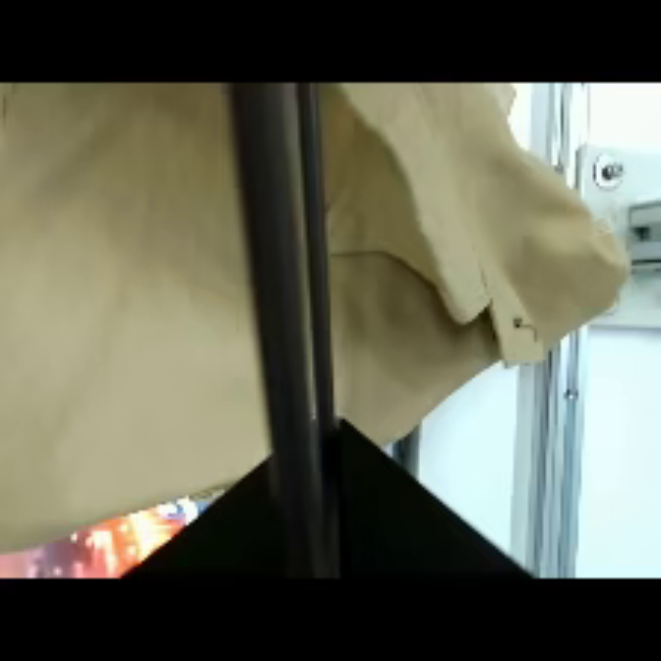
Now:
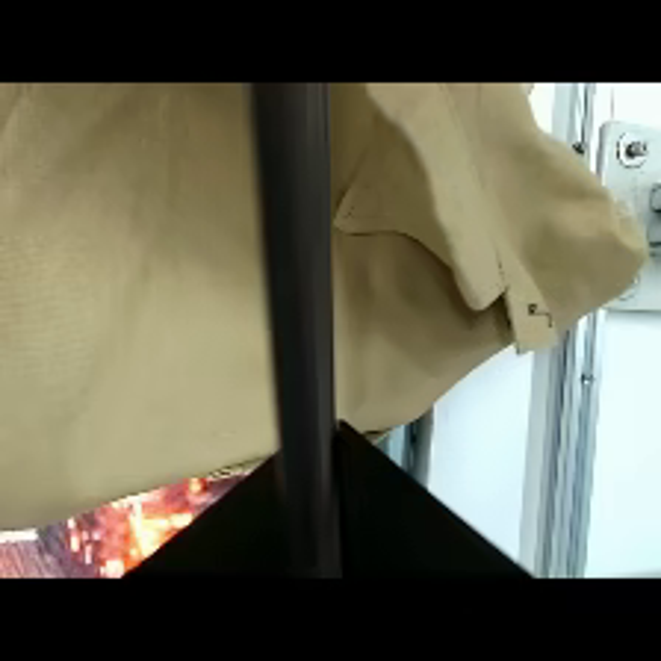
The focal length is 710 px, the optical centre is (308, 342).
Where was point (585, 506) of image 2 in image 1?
[573, 519]
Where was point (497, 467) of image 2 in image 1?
[485, 483]
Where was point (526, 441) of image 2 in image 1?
[513, 456]
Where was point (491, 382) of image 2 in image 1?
[477, 399]
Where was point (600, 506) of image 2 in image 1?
[588, 519]
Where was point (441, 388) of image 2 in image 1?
[426, 407]
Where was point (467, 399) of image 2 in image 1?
[454, 417]
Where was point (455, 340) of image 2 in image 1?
[439, 361]
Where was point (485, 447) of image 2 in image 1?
[473, 463]
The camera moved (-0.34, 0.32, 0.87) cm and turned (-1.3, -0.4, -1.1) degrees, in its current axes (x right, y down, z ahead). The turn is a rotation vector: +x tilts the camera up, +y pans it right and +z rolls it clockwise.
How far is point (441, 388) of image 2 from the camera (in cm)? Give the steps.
Match in image 1: (426, 407)
Lens distortion: small
Without the rotation = (426, 407) rotated by (1.3, 0.4, 1.1) degrees = (430, 393)
Shift in x = 430 - 441 = -11 px
Pixels from centre = 430 - 308 = 122 px
Depth = (focal length * move right - pixels from centre * move ahead) / shift = (710 * (-0.34) - 122 * 0.87) / (-11) = (-241.4 - 106.14) / (-11) = -347.54 / (-11) = 31.6 cm
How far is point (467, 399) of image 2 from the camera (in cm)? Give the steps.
Match in image 1: (454, 417)
Lens distortion: small
Without the rotation = (454, 417) rotated by (1.3, 0.4, 1.1) degrees = (458, 404)
Shift in x = 458 - 467 = -9 px, too small to triangulate
Depth by eye ≈ 37.5 cm
